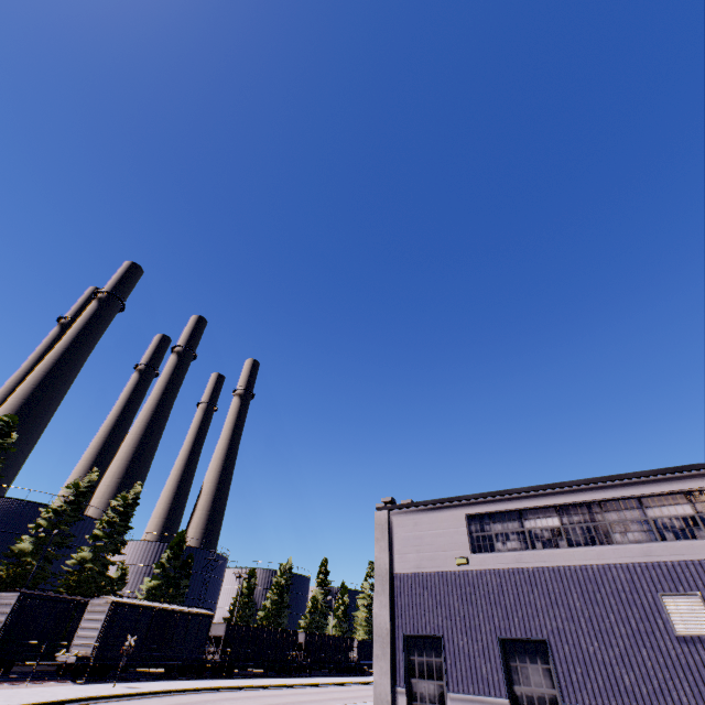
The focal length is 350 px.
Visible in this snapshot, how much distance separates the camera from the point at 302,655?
4347 centimetres

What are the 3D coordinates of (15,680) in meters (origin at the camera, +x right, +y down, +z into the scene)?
(-21.69, 21.12, 22.72)

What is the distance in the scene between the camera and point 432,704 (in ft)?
39.2

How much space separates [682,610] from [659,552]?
1.49 metres

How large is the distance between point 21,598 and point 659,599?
3933 cm

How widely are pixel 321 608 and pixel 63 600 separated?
5847 cm

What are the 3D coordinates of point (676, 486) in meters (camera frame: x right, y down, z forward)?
(10.83, 4.47, 11.77)

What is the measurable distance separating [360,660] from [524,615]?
55394 millimetres

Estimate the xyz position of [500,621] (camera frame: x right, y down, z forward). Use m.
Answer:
(5.10, 9.27, 12.13)

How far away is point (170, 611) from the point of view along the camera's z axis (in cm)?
3475

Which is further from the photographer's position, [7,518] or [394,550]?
[7,518]

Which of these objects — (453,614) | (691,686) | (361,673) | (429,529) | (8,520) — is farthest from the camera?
(361,673)

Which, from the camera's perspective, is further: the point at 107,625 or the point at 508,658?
the point at 107,625

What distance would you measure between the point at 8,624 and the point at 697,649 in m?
39.7

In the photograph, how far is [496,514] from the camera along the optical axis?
14.2 meters

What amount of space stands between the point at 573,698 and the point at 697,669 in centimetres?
335

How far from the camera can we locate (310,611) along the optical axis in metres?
60.6

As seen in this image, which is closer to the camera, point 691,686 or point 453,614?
point 691,686

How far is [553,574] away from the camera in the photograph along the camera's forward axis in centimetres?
1212

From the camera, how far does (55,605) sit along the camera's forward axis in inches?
1117

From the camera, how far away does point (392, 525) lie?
16.0m

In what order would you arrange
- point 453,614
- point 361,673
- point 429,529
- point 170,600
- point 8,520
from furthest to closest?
point 361,673
point 170,600
point 8,520
point 429,529
point 453,614

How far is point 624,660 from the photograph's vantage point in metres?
10.2
